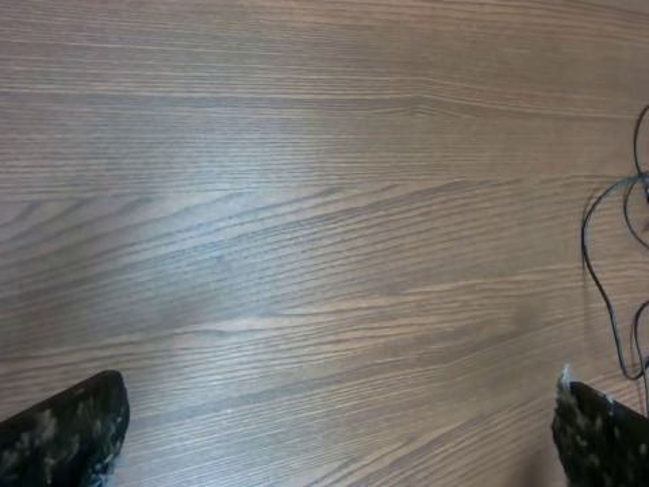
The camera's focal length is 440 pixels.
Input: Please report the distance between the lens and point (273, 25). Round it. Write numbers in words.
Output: Forty-five centimetres.
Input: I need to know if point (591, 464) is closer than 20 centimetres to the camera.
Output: Yes.
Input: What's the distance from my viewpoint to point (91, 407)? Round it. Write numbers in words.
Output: Eight centimetres.
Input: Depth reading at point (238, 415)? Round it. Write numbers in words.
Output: Forty-two centimetres.
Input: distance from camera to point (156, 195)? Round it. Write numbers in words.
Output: Forty centimetres.
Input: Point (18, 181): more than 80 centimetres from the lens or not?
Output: No.
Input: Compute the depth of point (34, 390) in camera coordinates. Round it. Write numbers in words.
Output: Thirty-six centimetres.
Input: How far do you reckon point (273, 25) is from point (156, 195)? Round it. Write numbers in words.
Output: Twenty-one centimetres.
